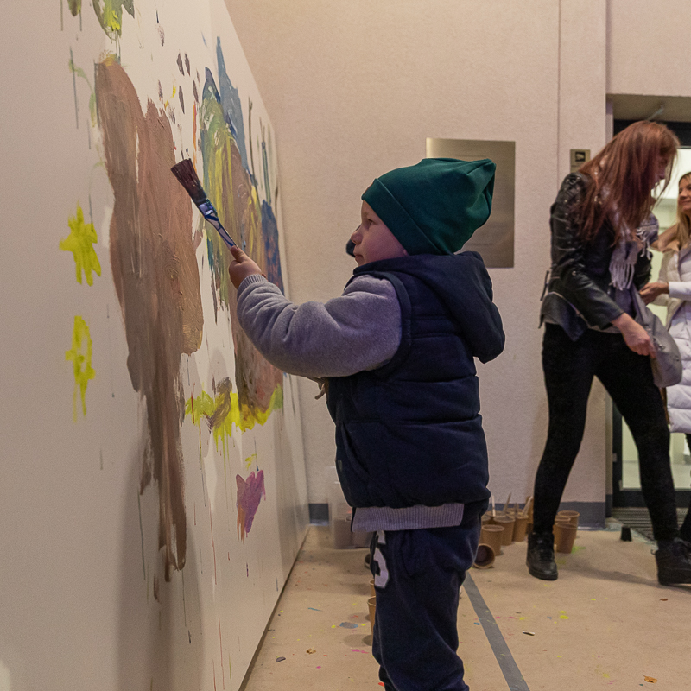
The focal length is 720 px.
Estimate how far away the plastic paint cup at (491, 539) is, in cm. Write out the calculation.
Endpoints: (495, 523), (495, 555)
True size ≈ 11.9 cm
Apparent size = 555 - 523 = 32 px
Distance from the camera = focal length * true size / apparent size = 720 * 11.9 / 32 = 267.8 cm
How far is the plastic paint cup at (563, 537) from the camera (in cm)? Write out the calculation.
Endpoints: (565, 522), (565, 553)
True size ≈ 12.1 cm
Apparent size = 553 - 522 = 31 px
Distance from the camera = focal length * true size / apparent size = 720 * 12.1 / 31 = 281.0 cm
